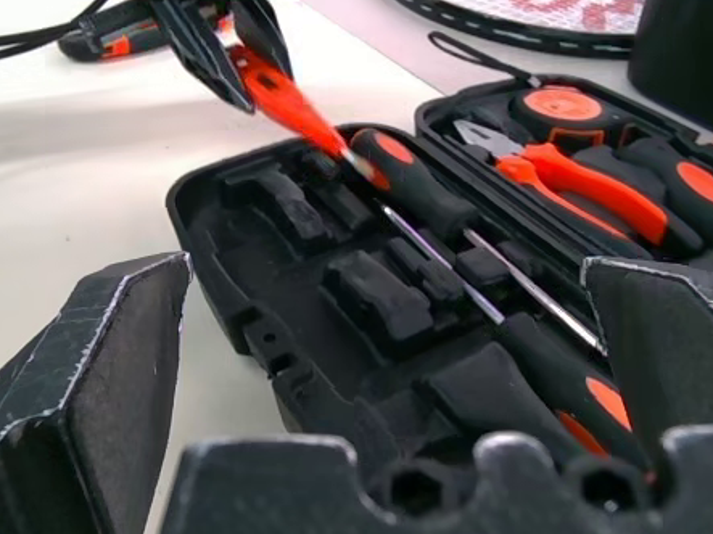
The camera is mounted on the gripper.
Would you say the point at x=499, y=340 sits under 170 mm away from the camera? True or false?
False.
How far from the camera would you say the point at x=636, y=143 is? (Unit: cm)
Depth: 35 cm.
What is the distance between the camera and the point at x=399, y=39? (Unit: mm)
That's 549 mm.
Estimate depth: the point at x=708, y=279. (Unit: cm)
I'd estimate 8 cm.
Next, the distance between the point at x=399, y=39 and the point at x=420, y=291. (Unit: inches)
Looks like 14 in.
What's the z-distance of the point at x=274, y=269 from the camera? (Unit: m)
0.29 m or so.
